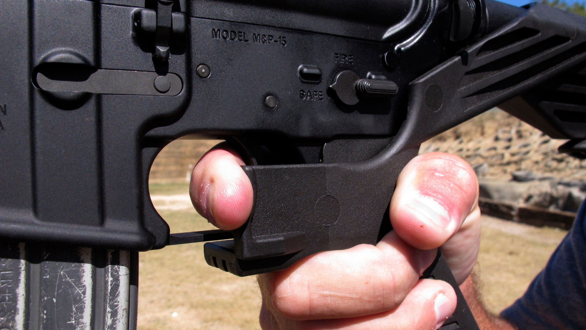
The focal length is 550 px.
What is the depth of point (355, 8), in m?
0.166
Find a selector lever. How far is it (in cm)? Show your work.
Location: (361, 88)
Opposite edges: (329, 86), (398, 90)
Size in pixels = √((398 - 329)² + (90 - 86)²) = 69 px
Physical size ≈ 2.1 cm
Distance = focal length × physical size / size in pixels = 550 × 2.1 / 69 = 16.7 cm
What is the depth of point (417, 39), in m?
0.178
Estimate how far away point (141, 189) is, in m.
0.143
